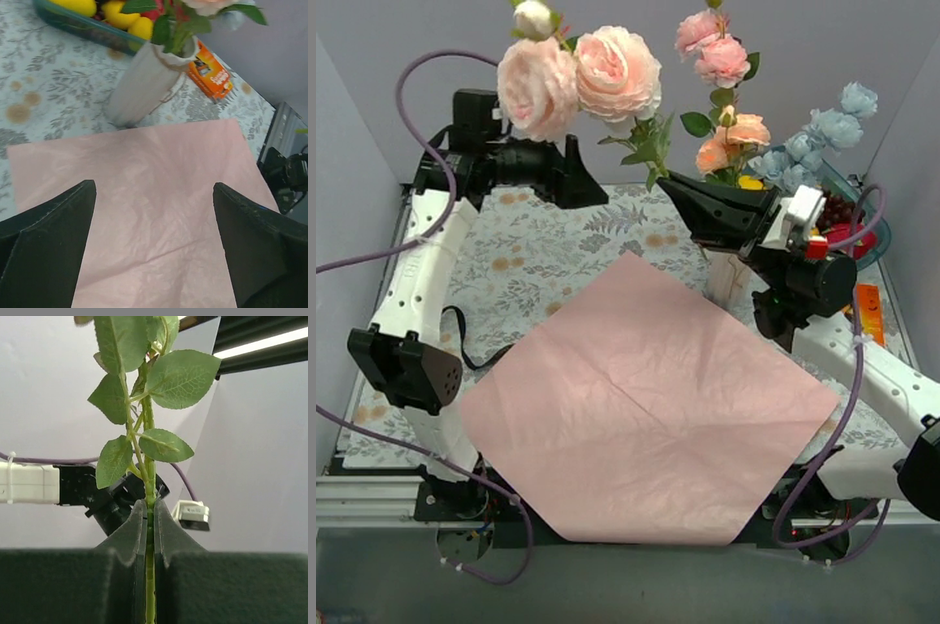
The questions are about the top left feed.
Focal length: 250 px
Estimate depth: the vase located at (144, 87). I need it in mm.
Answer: The vase located at (144, 87) sits about 409 mm away.
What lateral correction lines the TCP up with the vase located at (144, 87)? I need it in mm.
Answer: 18 mm left, approximately.
